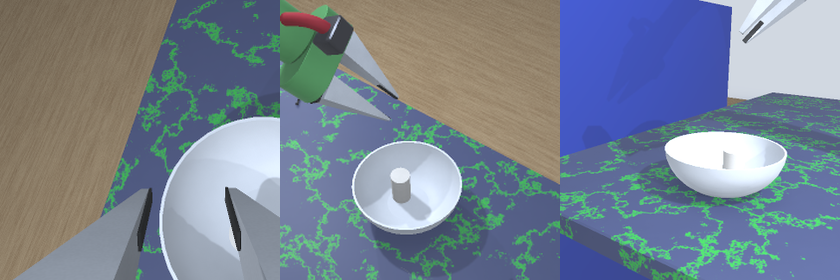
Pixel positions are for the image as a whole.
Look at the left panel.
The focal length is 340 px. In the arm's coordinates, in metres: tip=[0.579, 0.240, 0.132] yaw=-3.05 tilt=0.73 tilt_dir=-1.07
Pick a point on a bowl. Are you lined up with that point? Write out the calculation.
Bowl: pixel (278, 181)
Spot straight below the gripper: (253, 234)
Error right in the image: about 0.020 m
Error up in the image: about 0.053 m
Image right, in the arm's axes = (cos(yaw), sin(yaw)) = (cos(-3.05), sin(-3.05)) = (-0.996, -0.091)
Image up, in the arm's axes = (-sin(yaw), cos(yaw)) = (0.091, -0.996)
Move = error right * image right + error up * image up = 0.020 * (-0.996, -0.091) + 0.053 * (0.091, -0.996) = (-0.015, -0.055) m
Goal = tip + move = (0.579, 0.240) + (-0.015, -0.055) = (0.564, 0.185) m
Length of the move = sqrt((-0.015)^2 + (-0.055)^2) = 0.057 m
Lined up (within 0.02 m)? 0.057 >= 0.02, so no
